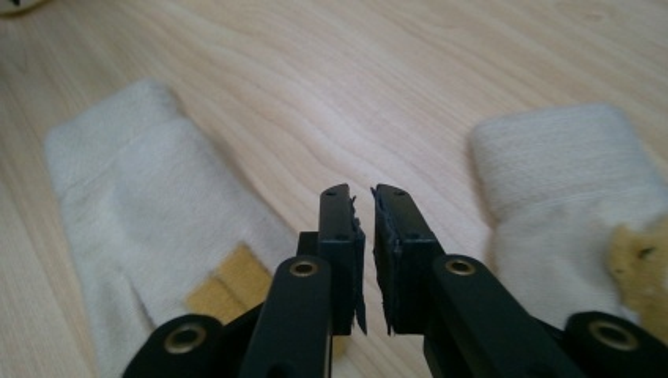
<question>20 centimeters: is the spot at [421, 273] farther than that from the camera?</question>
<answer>no</answer>
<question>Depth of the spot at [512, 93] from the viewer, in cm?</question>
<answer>19.4 centimeters</answer>
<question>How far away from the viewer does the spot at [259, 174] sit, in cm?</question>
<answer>18.7 centimeters</answer>
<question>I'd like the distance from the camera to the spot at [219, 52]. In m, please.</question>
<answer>0.229 meters</answer>
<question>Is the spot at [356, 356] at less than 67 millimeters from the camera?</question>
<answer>no</answer>
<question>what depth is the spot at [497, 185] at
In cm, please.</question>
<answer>16.4 centimeters</answer>
